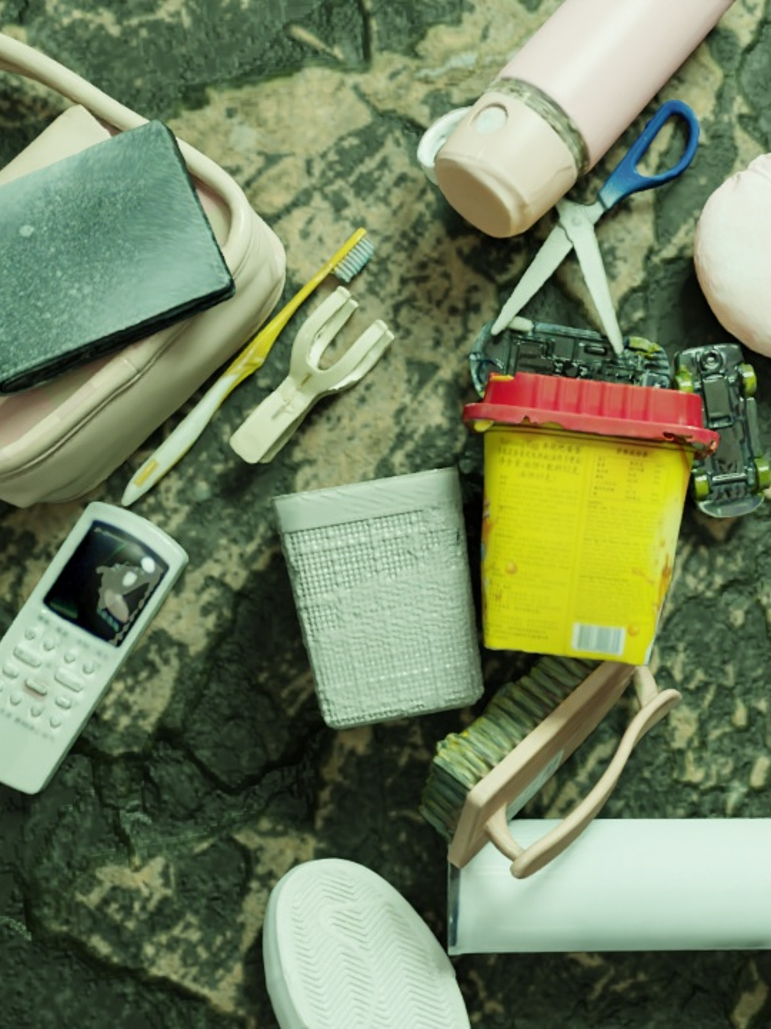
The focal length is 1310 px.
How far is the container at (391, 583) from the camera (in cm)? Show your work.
Edge pixels: (365, 482), (405, 718)
True size across the line of sight ≈ 11.9 cm
Apparent size = √((405 − 365)² + (718 − 482)²) = 239 px
Depth = focal length × true size / apparent size = 1310 × 11.9 / 239 = 65.2 cm
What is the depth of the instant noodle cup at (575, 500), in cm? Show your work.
Edge pixels: (593, 380), (595, 660)
True size across the line of sight ≈ 13.2 cm
Apparent size = √((595 − 593)² + (660 − 380)²) = 280 px
Depth = focal length × true size / apparent size = 1310 × 13.2 / 280 = 61.8 cm
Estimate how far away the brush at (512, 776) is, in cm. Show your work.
Edge pixels: (447, 859), (654, 677)
True size across the line of sight ≈ 13.6 cm
Apparent size = √((654 − 447)² + (859 − 677)²) = 276 px
Depth = focal length × true size / apparent size = 1310 × 13.6 / 276 = 64.6 cm
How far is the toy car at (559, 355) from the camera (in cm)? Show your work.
Edge pixels: (469, 361), (668, 355)
True size across the line of sight ≈ 10.5 cm
Apparent size = √((668 − 469)² + (361 − 355)²) = 199 px
Depth = focal length × true size / apparent size = 1310 × 10.5 / 199 = 69.1 cm
